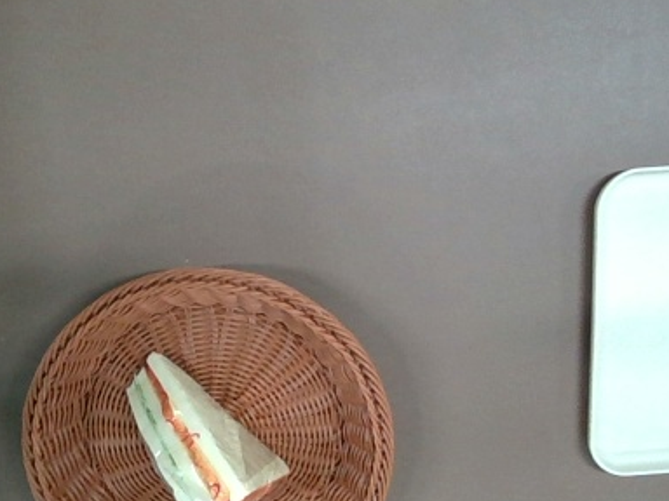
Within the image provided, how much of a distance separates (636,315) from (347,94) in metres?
0.30

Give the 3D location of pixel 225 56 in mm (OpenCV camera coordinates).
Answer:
(-85, -150, 529)

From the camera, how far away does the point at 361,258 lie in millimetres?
560

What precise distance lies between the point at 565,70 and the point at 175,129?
1.015 ft

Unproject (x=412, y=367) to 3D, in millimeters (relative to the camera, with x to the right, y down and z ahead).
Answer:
(65, 101, 577)

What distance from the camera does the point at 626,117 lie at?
21.96 inches

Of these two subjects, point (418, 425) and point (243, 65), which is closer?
point (243, 65)

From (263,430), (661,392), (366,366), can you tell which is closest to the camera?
(366,366)

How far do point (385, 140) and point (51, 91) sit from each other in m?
0.27

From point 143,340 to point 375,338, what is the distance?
19.2cm

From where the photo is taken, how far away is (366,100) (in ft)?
1.78

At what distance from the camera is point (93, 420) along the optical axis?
548 millimetres

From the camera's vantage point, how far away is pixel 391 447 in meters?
0.52

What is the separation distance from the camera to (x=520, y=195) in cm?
56.1

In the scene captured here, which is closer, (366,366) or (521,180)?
(366,366)

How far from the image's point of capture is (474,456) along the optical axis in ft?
1.94

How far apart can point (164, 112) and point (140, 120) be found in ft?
0.07

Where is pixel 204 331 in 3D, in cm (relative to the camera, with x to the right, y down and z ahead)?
(-10.6, 6.6, 54.2)

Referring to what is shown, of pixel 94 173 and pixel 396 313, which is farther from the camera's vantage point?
pixel 396 313

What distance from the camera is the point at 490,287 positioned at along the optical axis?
1.873 ft

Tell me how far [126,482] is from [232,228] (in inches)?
9.39

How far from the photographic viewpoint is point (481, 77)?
54.5 centimetres

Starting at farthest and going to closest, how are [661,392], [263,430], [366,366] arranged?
[661,392], [263,430], [366,366]
